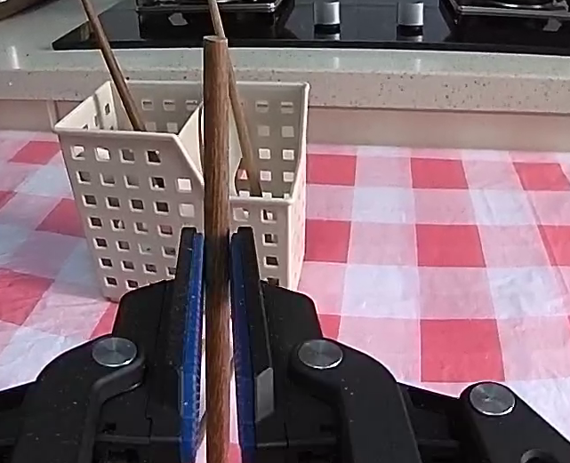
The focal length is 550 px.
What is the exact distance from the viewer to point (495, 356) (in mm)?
350

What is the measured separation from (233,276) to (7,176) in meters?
0.54

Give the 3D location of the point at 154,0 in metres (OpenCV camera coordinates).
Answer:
(-0.188, -0.333, 0.730)

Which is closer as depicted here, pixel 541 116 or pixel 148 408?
pixel 148 408

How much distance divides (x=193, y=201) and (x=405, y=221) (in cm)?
22.0

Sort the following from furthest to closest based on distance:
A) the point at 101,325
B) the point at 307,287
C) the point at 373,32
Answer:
the point at 373,32
the point at 307,287
the point at 101,325

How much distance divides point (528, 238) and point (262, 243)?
25.0 centimetres

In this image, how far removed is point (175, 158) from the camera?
0.31 m

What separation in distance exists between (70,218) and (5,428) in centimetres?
45.2

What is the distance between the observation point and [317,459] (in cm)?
7.8

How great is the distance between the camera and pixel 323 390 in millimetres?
83

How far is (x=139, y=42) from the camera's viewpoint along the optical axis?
62.0cm

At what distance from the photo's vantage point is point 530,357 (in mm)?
345

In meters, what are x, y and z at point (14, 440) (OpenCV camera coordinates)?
(-0.035, 0.030, 0.065)

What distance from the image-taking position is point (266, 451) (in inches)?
3.00

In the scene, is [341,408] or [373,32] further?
[373,32]

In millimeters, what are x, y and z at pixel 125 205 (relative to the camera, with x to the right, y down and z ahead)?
(-101, -15, 341)

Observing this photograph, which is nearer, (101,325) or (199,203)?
(199,203)

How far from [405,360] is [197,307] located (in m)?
0.28

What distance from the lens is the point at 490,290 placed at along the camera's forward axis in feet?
1.32

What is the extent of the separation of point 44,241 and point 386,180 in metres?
0.33

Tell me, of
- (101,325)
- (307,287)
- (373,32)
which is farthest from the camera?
(373,32)

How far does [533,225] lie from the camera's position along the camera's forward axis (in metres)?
0.46
